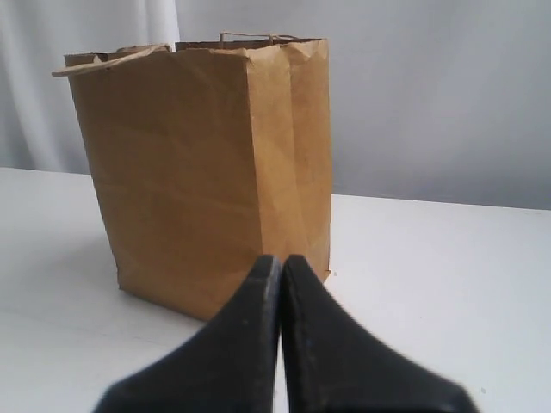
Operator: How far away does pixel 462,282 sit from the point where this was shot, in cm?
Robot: Roughly 49.2cm
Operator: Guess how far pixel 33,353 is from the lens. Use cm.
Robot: Roughly 42.0cm
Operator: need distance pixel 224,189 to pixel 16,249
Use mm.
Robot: Roughly 428mm
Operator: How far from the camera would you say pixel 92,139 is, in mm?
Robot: Roughly 417mm
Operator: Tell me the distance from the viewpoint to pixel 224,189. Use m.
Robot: Roughly 0.363m
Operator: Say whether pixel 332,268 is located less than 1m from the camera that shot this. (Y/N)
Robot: Y
